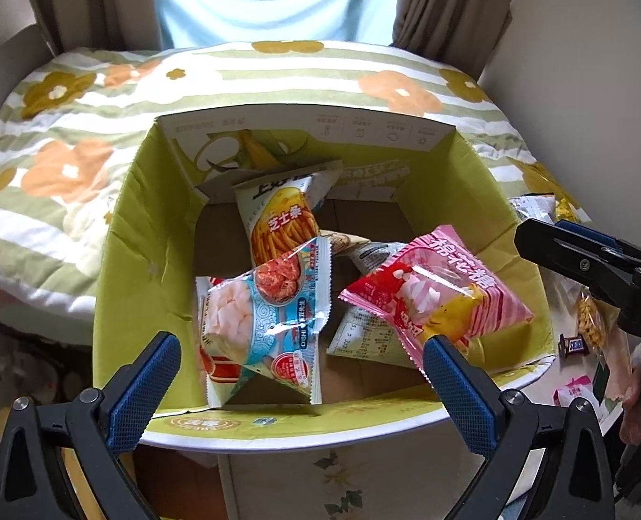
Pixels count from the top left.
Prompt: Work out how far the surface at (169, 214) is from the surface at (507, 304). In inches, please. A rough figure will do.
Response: 11 inches

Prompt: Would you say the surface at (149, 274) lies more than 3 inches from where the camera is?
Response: yes

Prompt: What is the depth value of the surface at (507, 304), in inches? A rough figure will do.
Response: 6 inches

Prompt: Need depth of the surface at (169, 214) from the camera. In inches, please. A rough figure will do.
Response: 9 inches

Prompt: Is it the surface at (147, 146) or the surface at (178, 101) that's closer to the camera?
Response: the surface at (147, 146)

